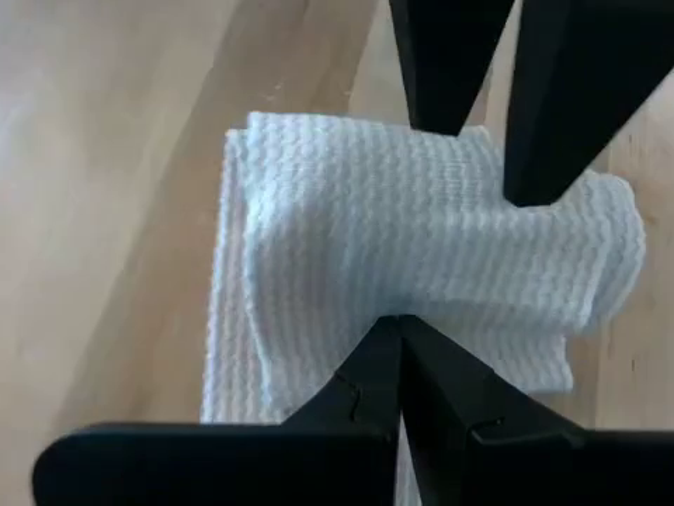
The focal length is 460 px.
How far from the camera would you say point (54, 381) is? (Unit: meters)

0.115 m

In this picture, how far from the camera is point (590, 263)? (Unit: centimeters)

10.5 cm

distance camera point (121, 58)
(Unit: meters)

0.149 m

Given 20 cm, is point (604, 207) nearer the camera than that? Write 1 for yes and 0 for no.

1

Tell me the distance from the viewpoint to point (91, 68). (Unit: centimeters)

14.6 cm

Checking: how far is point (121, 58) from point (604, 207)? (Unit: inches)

5.9 in

